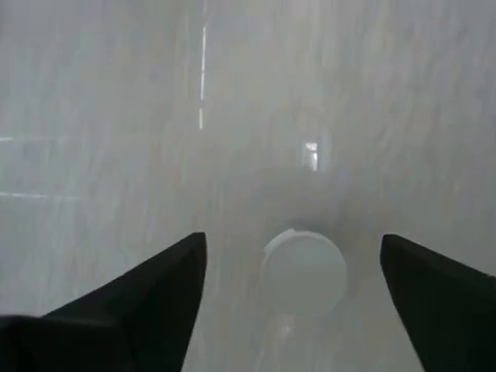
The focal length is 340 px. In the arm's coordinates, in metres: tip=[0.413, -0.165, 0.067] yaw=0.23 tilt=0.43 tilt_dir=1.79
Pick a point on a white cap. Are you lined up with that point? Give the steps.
White cap: at (304, 266)
Where the gripper would land: (296, 247)
Gap right in the picture ≈ 0.001 m
Gap up in the picture ≈ -0.004 m
Picture right, in the arm's axes = (cos(yaw), sin(yaw)) = (cos(0.23), sin(0.23)) = (0.974, 0.228)
Picture up, in the arm's axes = (-sin(yaw), cos(yaw)) = (-0.228, 0.974)
Move = gap right · picture right + gap up · picture up = 0.001 · (0.974, 0.228) + (-0.004) · (-0.228, 0.974) = (0.002, -0.004) m
Goal = tip + move = (0.413, -0.165) + (0.002, -0.004) = (0.415, -0.169) m
Distance to move = √(0.002² + (-0.004)²) = 0.004 m
Lined up (within 0.02 m)? 0.004 < 0.02, so yes
